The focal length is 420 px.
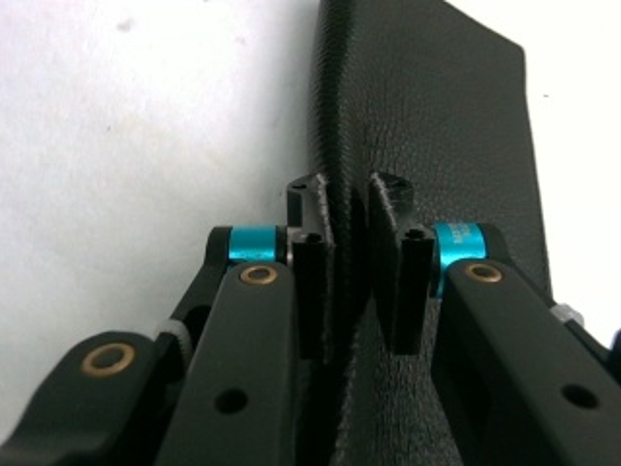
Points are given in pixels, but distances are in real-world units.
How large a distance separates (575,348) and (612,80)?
0.24m

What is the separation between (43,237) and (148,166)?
3.1cm

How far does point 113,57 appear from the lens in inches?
4.83

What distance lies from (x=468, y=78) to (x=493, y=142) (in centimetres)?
2.7

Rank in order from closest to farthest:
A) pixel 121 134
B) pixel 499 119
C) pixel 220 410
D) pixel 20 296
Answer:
pixel 220 410 → pixel 20 296 → pixel 121 134 → pixel 499 119

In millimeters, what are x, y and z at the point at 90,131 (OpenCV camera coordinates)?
(-59, -27, 113)

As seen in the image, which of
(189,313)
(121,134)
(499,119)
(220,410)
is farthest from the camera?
(499,119)

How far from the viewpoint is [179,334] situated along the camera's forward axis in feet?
0.22

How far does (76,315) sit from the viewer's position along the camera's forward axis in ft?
0.32

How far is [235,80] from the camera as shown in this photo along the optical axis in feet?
0.45

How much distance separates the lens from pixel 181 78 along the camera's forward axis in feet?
0.42

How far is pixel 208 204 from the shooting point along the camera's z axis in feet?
0.39

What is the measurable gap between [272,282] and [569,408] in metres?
0.05

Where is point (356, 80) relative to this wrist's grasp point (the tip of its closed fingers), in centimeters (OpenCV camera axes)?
(0.4, -5.1, 1.1)

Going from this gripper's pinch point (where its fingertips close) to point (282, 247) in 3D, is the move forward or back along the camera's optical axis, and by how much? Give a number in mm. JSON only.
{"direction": "back", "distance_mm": 26}

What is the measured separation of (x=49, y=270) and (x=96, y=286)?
0.01m

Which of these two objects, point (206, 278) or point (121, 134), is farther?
point (121, 134)

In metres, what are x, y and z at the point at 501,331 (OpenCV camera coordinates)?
(0.028, 0.014, 0.061)

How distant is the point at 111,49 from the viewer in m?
0.12

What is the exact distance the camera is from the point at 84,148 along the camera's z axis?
0.362 ft

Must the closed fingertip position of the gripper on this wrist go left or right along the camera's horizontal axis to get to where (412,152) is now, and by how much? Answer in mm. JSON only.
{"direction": "right", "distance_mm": 22}

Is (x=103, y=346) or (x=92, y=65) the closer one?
(x=103, y=346)

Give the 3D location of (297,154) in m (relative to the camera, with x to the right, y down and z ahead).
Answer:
(-0.004, -0.025, 0.135)

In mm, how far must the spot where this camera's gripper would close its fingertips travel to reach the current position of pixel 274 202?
28

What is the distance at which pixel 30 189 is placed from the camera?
4.02 inches

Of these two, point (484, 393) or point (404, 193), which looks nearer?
point (484, 393)

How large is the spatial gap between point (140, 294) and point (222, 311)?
4.7 centimetres
